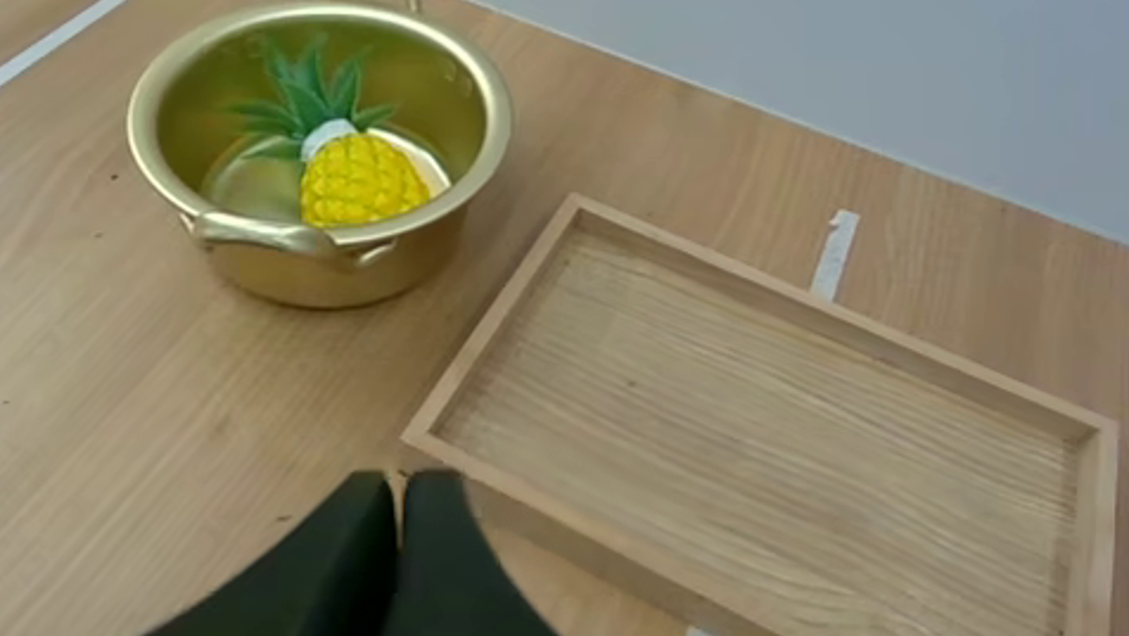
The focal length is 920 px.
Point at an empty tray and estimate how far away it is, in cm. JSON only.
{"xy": [762, 397], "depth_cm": 39.9}
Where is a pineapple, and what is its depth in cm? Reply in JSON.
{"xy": [364, 179], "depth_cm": 39.5}
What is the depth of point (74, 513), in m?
0.345
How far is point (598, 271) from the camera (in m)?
0.437
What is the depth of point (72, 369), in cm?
38.6
